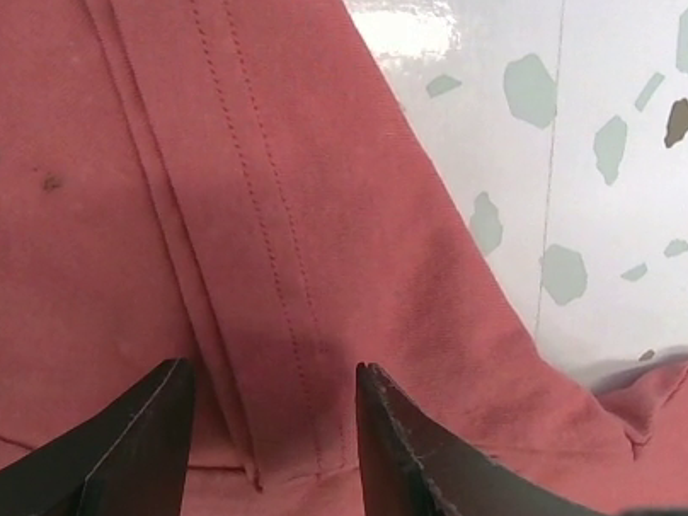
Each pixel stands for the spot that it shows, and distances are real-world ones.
The distance of the spot at column 155, row 150 from the spot at column 625, row 150 is about 0.12 m.
In the comparison between the spot at column 121, row 251 and the spot at column 625, row 150, the closer to the camera is the spot at column 121, row 251.
The distance from the camera to the spot at column 654, row 91 is 0.17 m.
In the comparison between the spot at column 414, row 487 and the spot at column 58, row 138, the closer to the camera is the spot at column 414, row 487.
The depth of the spot at column 155, row 150 is 0.14 m.
